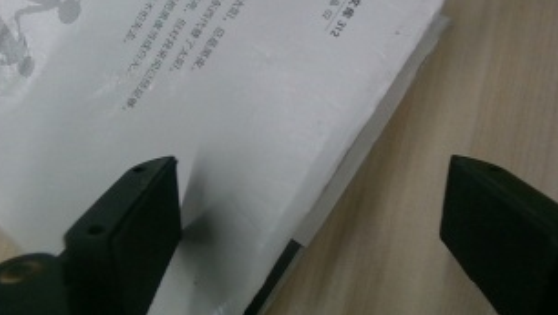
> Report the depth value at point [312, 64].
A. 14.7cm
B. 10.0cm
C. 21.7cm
B
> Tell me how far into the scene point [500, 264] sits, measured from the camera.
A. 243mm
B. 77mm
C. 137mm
B
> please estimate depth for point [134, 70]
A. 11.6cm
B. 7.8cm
A
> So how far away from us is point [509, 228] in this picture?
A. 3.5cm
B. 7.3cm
B
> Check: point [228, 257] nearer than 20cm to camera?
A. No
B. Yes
B
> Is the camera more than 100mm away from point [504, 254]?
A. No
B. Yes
A
